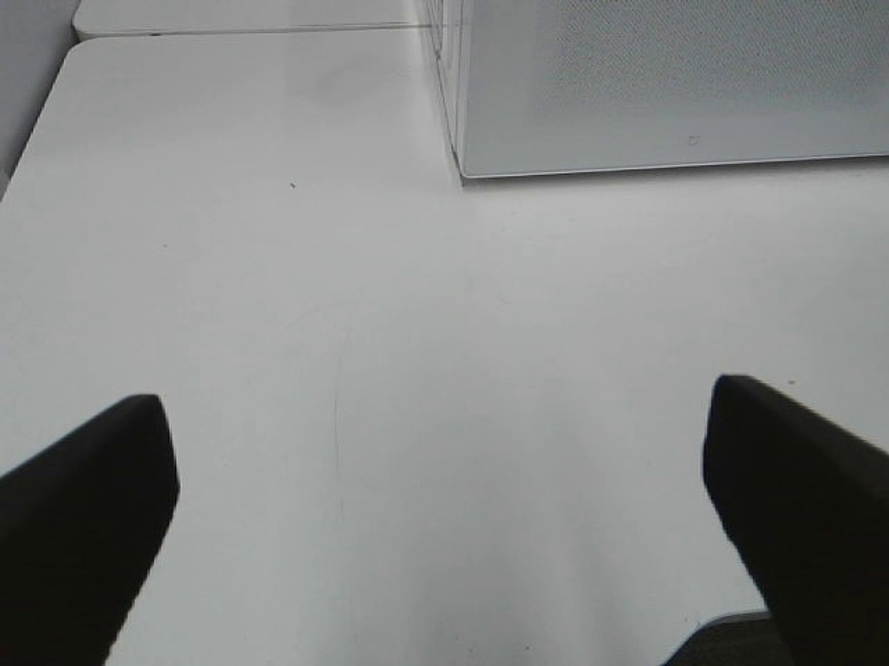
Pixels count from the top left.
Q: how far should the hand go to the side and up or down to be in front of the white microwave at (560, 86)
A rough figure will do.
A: right by 9 centimeters; up by 4 centimeters
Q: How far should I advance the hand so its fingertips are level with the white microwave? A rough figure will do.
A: 38 centimeters
